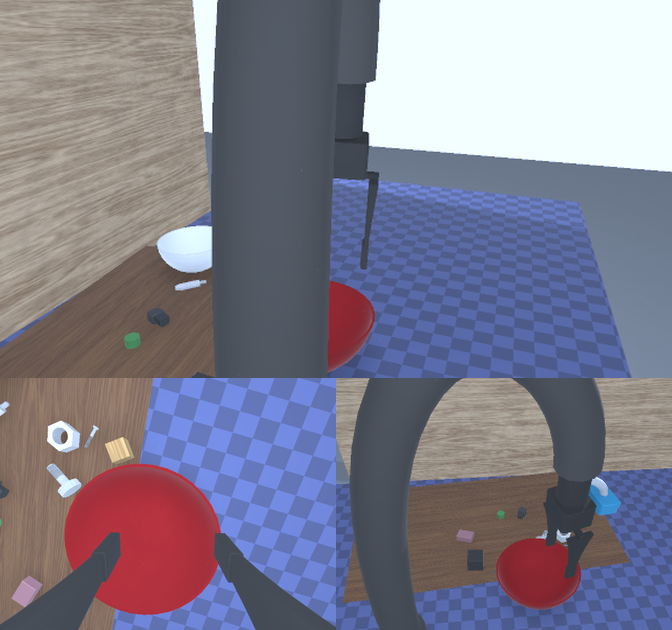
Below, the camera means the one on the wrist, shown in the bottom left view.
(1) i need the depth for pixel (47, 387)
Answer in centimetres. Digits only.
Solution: 23.7
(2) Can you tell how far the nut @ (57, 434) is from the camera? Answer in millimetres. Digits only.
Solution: 238
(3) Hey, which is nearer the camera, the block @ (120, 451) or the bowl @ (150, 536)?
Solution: block
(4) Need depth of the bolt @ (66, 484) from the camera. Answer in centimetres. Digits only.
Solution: 22.9
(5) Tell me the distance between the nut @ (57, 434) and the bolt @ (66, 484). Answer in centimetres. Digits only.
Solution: 7.0
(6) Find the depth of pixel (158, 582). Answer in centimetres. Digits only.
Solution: 24.5
